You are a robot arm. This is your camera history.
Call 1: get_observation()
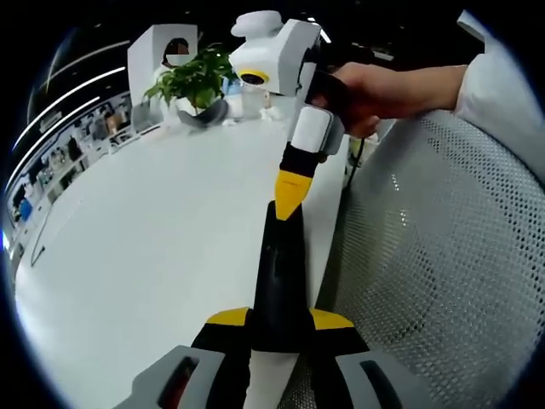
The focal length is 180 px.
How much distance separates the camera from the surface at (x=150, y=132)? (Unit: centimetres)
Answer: 63.7 cm
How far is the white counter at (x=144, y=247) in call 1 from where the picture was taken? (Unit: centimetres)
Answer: 16.6 cm
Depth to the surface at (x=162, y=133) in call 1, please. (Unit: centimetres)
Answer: 56.6 cm
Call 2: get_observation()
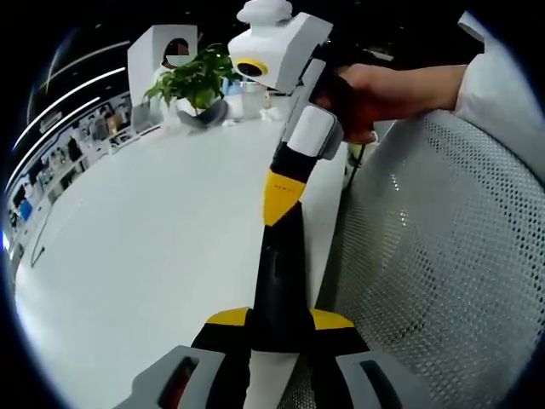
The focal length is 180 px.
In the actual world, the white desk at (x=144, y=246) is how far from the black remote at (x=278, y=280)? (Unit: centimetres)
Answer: 16.5 cm
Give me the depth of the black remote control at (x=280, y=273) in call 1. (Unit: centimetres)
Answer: 12.9 cm
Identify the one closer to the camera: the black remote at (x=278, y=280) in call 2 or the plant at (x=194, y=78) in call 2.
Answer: the black remote
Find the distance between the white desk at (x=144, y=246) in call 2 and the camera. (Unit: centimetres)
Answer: 16.7 cm
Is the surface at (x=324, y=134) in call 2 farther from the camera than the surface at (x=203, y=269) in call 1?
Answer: no
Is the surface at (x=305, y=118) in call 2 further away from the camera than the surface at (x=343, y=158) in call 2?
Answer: no
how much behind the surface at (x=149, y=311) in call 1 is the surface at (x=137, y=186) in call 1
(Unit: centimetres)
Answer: 15.4 cm
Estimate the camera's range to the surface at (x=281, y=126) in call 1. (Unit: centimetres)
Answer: 46.6 cm
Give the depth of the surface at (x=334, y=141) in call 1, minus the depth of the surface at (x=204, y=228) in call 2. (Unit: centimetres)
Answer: -3.9 cm
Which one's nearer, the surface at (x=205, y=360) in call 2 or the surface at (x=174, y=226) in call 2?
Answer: the surface at (x=205, y=360) in call 2
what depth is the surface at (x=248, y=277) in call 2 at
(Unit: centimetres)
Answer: 14.8 cm
